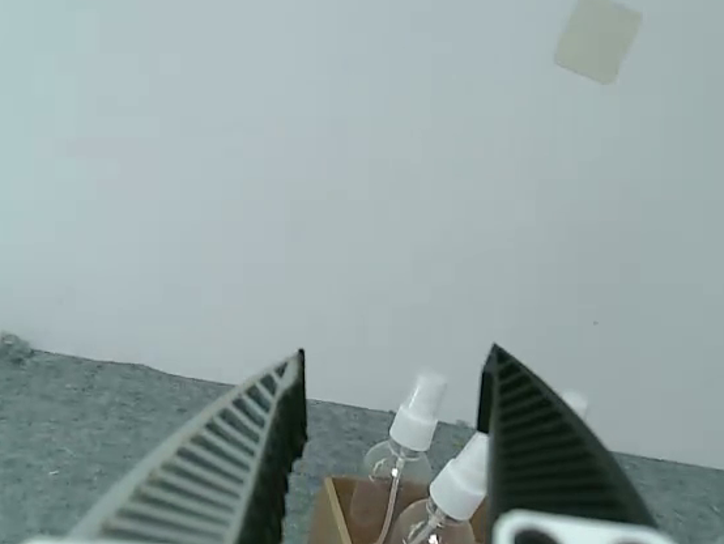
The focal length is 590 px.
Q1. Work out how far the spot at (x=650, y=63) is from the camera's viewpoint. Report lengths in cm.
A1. 51.8 cm

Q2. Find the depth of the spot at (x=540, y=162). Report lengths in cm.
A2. 53.9 cm

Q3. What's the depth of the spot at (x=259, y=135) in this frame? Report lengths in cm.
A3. 50.0 cm

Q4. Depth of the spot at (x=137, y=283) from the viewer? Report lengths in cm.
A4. 53.3 cm

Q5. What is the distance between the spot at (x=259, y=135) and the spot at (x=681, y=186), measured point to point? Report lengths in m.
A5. 0.400 m

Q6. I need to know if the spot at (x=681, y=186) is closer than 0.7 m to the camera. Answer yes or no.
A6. yes

